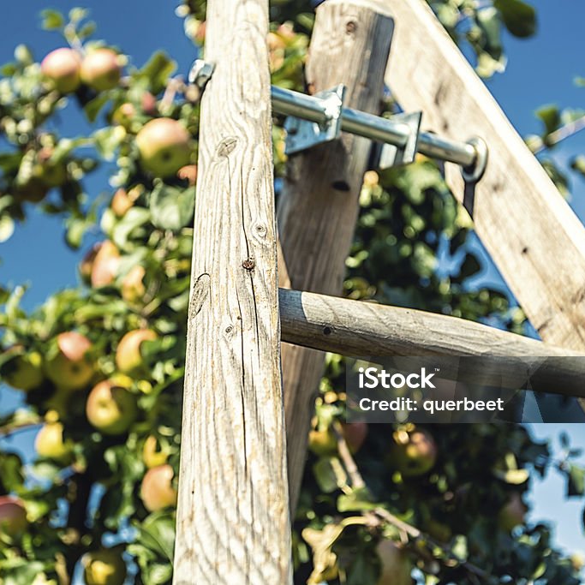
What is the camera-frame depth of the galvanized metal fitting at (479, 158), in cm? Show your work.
Edge pixels: (479, 137), (472, 182)
Actual size across the view ≈ 6.0 cm
Size in pixels = √((479 − 472)² + (182 − 137)²) = 46 px
Focal length ≈ 870 px
Depth = focal length × actual size / size in pixels = 870 × 6.0 / 46 = 113.5 cm
